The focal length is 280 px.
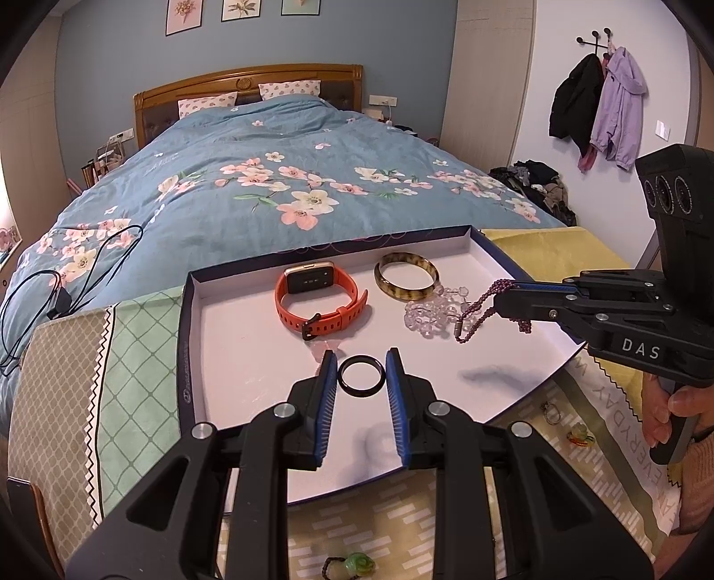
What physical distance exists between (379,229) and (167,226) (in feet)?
1.243

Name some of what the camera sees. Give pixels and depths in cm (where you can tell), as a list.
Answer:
- yellow-green charm (360, 564)
- tortoiseshell bangle (405, 276)
- clear bead bracelet (430, 314)
- bed (277, 177): 57.3 cm
- white tray (249, 348): 18.6 cm
- black ring (360, 379)

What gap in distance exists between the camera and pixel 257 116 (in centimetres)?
134.9

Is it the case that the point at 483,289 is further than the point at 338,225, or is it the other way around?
the point at 338,225

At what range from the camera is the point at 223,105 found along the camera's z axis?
54.32 inches

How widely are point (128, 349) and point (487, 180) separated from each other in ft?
3.371

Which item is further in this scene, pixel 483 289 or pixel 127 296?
pixel 127 296

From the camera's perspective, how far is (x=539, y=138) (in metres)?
1.343

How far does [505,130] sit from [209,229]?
2073mm

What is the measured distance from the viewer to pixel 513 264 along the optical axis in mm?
249

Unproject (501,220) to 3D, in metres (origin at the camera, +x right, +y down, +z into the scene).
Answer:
(0.339, -0.162, 0.585)

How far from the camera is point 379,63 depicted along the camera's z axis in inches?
66.59

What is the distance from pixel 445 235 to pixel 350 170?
23.14 inches

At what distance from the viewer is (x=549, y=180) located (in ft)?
4.219

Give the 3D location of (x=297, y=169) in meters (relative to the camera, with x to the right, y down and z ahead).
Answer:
(-0.171, -0.324, 0.691)

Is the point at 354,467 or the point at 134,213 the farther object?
the point at 134,213

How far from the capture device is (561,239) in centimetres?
36.9

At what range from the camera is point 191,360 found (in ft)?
0.520
